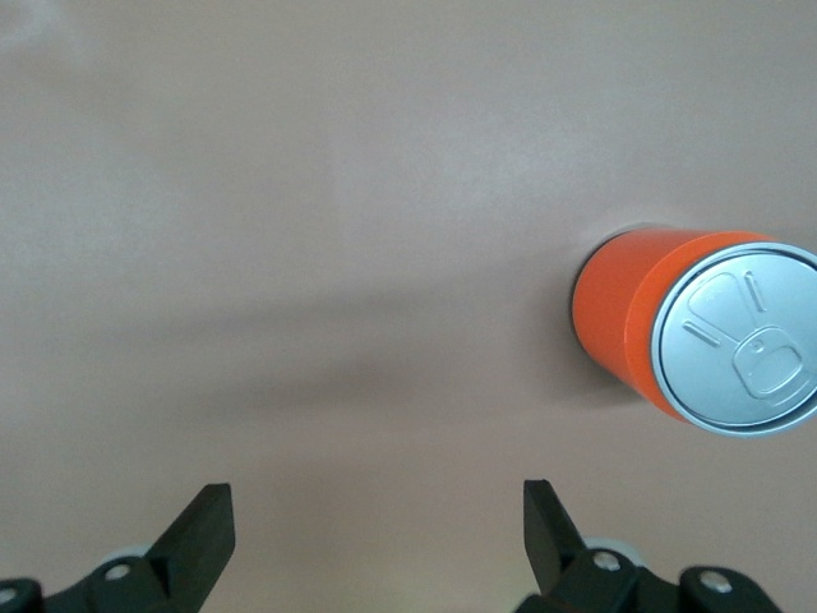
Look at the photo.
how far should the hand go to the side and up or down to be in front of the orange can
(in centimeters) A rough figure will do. Shift 25 centimeters right and 2 centimeters up.
